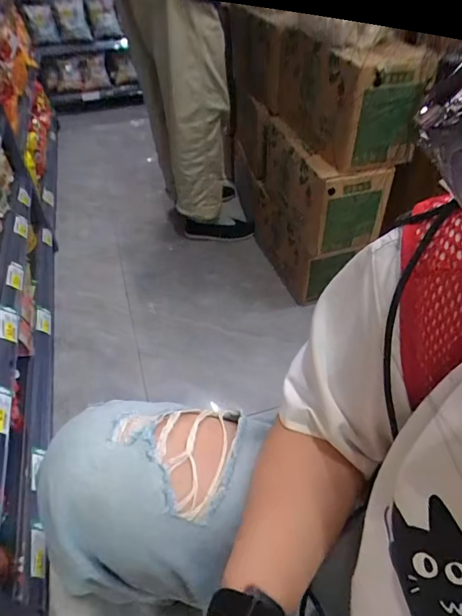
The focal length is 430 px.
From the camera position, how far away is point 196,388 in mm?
1130

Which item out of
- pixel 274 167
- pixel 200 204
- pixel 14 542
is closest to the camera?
pixel 14 542

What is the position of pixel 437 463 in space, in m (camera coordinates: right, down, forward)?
(0.131, 0.098, 0.270)

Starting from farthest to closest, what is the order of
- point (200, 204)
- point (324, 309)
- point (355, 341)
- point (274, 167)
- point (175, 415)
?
point (200, 204)
point (274, 167)
point (175, 415)
point (324, 309)
point (355, 341)

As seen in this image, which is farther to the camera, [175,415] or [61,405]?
[61,405]

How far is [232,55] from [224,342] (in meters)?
0.84

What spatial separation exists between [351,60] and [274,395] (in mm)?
794

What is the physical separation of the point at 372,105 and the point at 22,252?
1.15 m

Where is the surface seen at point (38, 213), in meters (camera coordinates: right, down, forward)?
(-0.758, -0.370, 1.682)

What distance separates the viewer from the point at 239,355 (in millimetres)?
1226

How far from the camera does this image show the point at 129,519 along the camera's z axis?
15.51 inches

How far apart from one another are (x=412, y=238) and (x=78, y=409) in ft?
3.48

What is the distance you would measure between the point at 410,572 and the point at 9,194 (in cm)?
145.7

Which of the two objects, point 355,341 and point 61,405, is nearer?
point 355,341

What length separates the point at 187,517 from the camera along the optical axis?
397 millimetres

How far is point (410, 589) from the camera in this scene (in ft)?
0.92

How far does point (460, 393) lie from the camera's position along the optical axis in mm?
265

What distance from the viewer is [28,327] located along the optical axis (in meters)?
1.14

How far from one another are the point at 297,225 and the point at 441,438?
0.99 meters

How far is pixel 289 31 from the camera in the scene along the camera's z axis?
44.27 inches

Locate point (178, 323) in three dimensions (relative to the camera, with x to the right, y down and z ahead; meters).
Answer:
(-0.163, 0.049, 1.323)

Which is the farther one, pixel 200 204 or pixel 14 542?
pixel 200 204

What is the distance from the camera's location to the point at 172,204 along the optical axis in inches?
77.33
